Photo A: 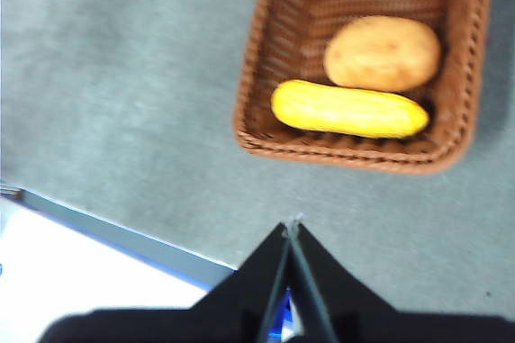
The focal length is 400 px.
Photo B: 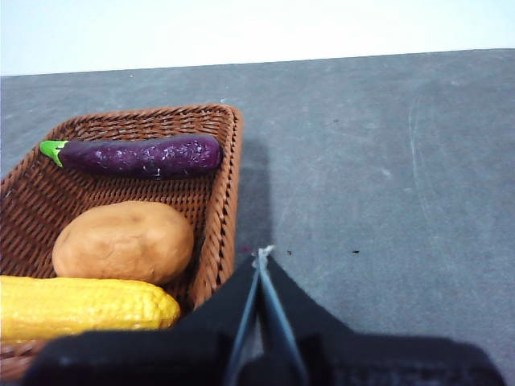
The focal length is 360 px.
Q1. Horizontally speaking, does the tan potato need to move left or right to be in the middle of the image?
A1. right

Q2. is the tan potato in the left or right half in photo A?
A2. right

